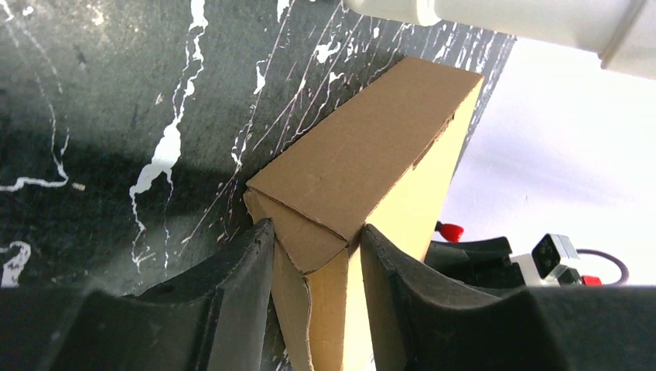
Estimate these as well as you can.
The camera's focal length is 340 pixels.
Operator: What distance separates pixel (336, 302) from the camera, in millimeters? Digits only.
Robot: 162
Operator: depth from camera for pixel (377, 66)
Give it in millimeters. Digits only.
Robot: 231
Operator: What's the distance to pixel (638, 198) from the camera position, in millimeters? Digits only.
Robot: 628
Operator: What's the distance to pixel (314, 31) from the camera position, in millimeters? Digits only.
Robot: 161
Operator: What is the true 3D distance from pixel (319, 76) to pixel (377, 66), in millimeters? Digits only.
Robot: 69
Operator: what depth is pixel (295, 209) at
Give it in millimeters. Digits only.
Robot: 151
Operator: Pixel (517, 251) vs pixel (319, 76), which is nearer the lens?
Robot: pixel (319, 76)
